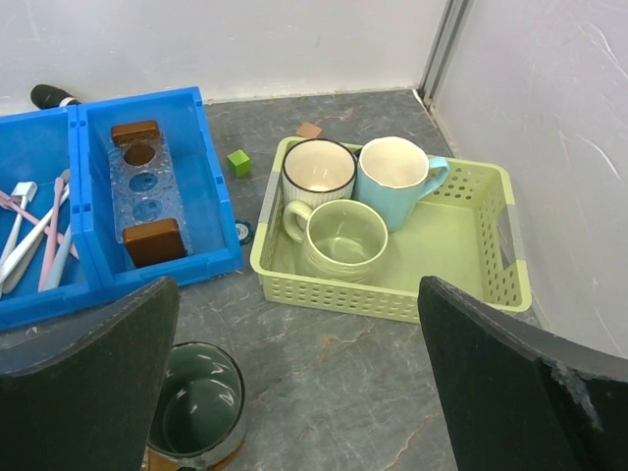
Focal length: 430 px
the dark green mug seen at (198,426) depth value: 40.1 centimetres
L/R of the dark green mug seen at (198,426) w.r.t. gripper: Left
